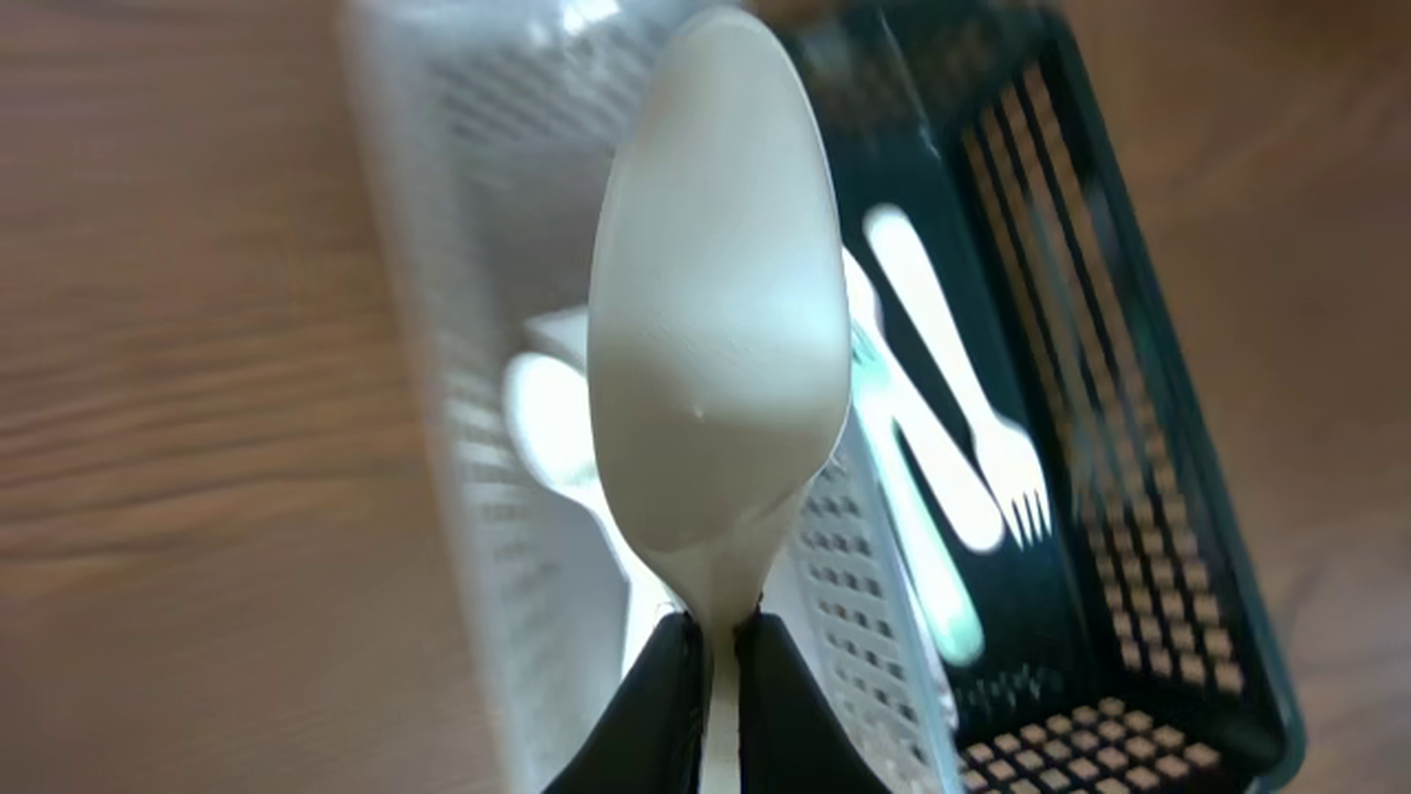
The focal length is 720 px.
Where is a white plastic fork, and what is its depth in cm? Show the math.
Pixel: (1006, 455)
Endpoints: (883, 206), (1044, 535)
Size in the image = √((1044 − 883)² + (535 − 206)²) = 366 px
True size ≈ 16.1 cm
Distance = focal length × true size ÷ size in the image = 720 × 16.1 ÷ 366 = 31.7 cm
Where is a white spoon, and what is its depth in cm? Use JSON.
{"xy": [545, 387], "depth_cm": 29.9}
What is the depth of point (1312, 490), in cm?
34.7
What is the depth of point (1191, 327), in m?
0.351
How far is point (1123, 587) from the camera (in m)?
0.285
